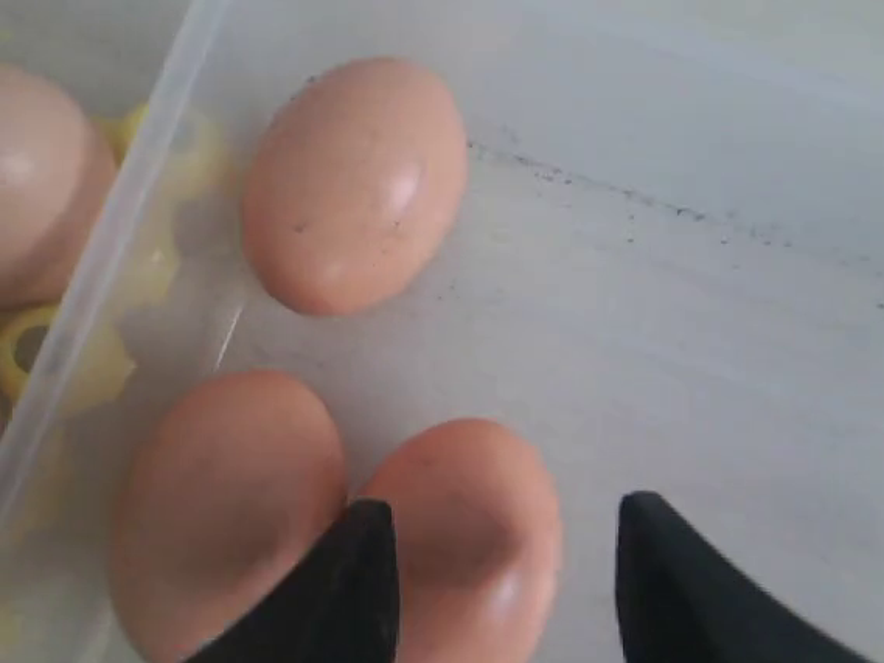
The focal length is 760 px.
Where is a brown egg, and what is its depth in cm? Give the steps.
Position in the image: (358, 176)
Opposite edges: (258, 149), (450, 224)
Size in the image = sqrt((450 - 258)^2 + (224 - 149)^2) = 206 px
True size: about 4.2 cm
Depth = focal length * true size / size in the image = 760 * 4.2 / 206 = 15.5 cm
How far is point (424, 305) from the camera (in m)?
0.192
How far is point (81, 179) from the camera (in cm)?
14.1
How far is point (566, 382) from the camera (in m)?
0.190
